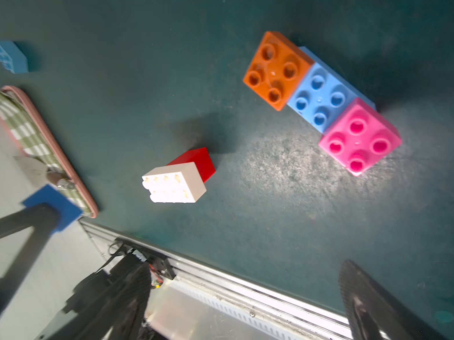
<question>If you swept your eyes up from the bottom edge of the picture, which of the orange brick at pixel (280, 65) or the pink brick at pixel (361, 138) would you come to first? Answer in JSON.</question>
<answer>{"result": "the pink brick"}</answer>
<question>Which side edge of the image is the pink brick at pixel (361, 138) not nearer to than the orange brick at pixel (280, 65), right or left? Answer in JSON.</question>
<answer>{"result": "left"}</answer>
<question>Scanning this photo from bottom to top, which do you reach first, the pink brick at pixel (361, 138) or the orange brick at pixel (280, 65)? Answer in JSON.</question>
<answer>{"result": "the pink brick"}</answer>
<question>When swapping the pink brick at pixel (361, 138) and the orange brick at pixel (280, 65), which object travels toward the left of the frame: the pink brick at pixel (361, 138) or the orange brick at pixel (280, 65)? Answer in JSON.</question>
<answer>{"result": "the pink brick"}</answer>
